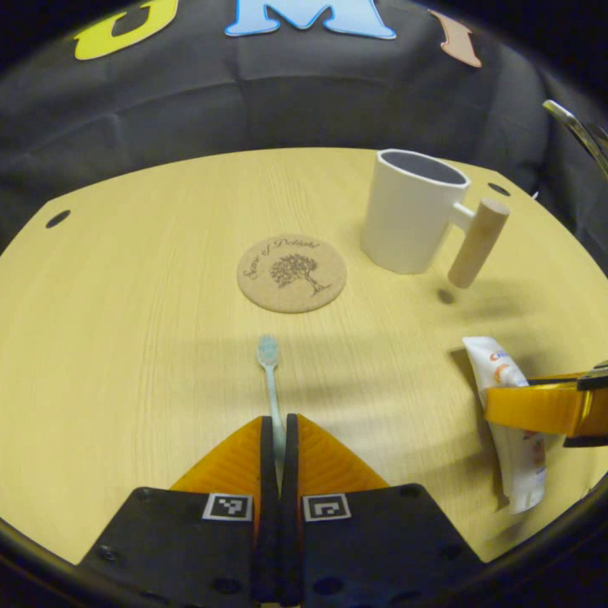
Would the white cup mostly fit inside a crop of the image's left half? no
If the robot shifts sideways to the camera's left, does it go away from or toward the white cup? away from
